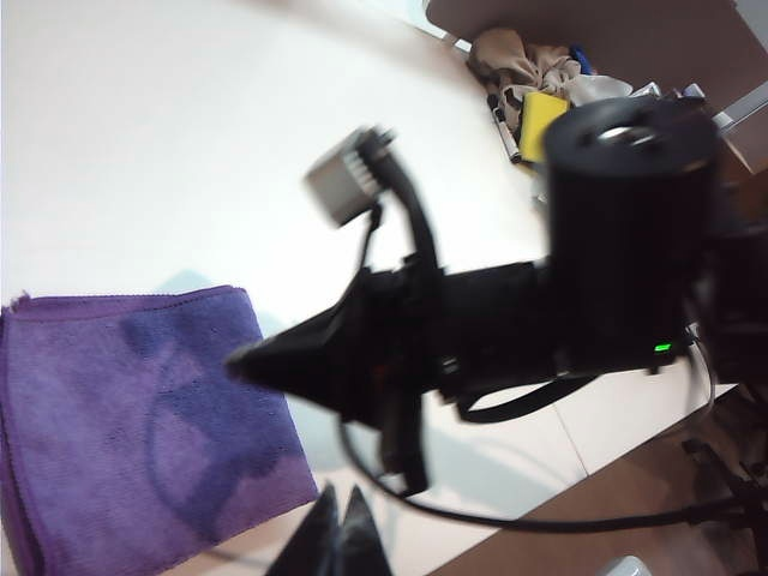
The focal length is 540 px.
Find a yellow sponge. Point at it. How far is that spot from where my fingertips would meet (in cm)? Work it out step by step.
Where the fingertips would meet: pixel (340, 507), depth ≈ 9.5 cm
Yellow sponge: pixel (543, 107), depth ≈ 86.3 cm
Forward = object depth - fingertip depth = 86.3 - 9.5 = 76.8 cm
Right of the fingertips ≈ 24.4 cm
Down from the fingertips ≈ -32.6 cm
Total distance = √(forward² + right² + down²) = √(76.8² + 24.4² + (-32.6)²) = 86.9 cm
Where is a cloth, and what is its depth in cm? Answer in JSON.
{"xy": [513, 69], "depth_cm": 89.7}
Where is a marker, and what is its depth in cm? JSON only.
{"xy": [510, 144], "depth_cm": 87.5}
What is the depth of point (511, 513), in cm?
47.5
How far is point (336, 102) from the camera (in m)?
0.615
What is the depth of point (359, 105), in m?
0.646
